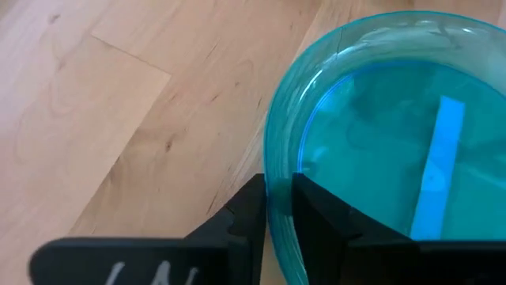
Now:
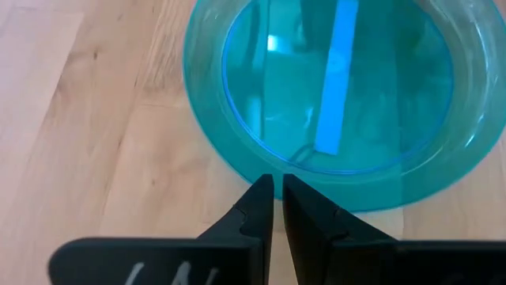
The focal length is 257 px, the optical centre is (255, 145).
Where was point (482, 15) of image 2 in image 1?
out of view
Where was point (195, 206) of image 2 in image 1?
out of view
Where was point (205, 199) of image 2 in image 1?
out of view
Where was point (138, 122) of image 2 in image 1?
hidden
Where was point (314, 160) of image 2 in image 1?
out of view
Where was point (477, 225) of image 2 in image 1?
out of view
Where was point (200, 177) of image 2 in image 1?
out of view
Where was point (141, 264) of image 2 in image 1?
on the gripper
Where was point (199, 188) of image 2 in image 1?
out of view
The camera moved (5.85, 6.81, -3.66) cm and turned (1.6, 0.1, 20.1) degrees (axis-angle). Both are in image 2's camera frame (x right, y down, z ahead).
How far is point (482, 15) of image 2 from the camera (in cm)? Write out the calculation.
Match in image 1: out of view, so can't triangulate
Depth ≈ 14.2 cm
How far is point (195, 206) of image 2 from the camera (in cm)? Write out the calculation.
Match in image 1: out of view, so can't triangulate
Depth ≈ 12.2 cm
